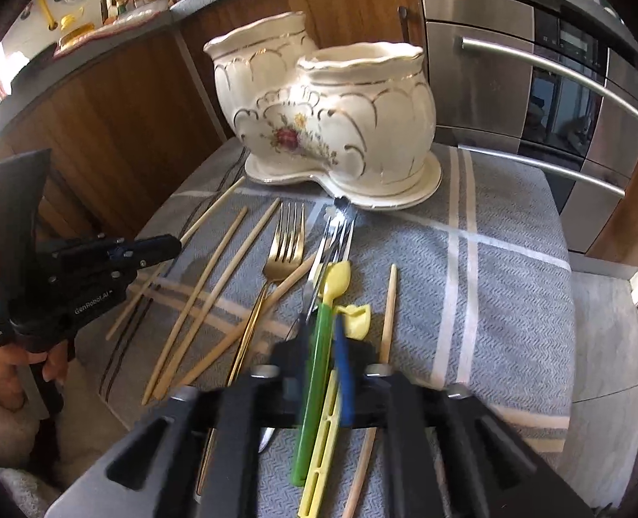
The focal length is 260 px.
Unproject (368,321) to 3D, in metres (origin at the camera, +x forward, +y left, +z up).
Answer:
(0.140, -0.028, -0.035)

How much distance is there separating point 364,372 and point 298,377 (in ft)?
0.07

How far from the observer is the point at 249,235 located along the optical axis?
207 mm

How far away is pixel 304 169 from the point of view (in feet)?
0.68

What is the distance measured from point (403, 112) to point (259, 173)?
5.70 inches

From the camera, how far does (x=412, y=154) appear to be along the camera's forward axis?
0.474ft

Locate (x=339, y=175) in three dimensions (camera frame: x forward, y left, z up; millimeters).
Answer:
(171, -14, 57)

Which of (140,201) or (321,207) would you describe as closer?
(321,207)

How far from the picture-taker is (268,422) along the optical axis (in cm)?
6.7

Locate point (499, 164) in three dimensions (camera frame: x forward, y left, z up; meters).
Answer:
(0.200, -0.181, 0.095)

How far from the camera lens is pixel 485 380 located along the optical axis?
0.11 metres

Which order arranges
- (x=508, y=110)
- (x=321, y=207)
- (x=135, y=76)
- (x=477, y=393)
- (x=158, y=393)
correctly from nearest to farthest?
1. (x=477, y=393)
2. (x=158, y=393)
3. (x=321, y=207)
4. (x=135, y=76)
5. (x=508, y=110)

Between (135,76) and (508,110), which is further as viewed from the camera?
(508,110)

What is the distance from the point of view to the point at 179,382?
0.468ft

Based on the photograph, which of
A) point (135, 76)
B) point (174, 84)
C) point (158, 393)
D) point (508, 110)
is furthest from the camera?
point (174, 84)

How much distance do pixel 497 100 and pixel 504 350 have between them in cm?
44.7

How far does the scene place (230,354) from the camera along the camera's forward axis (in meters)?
0.15

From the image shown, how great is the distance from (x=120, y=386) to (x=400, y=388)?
0.694 ft

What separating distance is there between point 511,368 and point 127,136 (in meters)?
0.56

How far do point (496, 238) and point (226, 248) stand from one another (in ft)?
0.70

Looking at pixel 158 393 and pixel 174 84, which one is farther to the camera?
pixel 174 84

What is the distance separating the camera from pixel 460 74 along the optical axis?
0.31 m

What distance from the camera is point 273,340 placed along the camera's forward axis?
15.2 centimetres
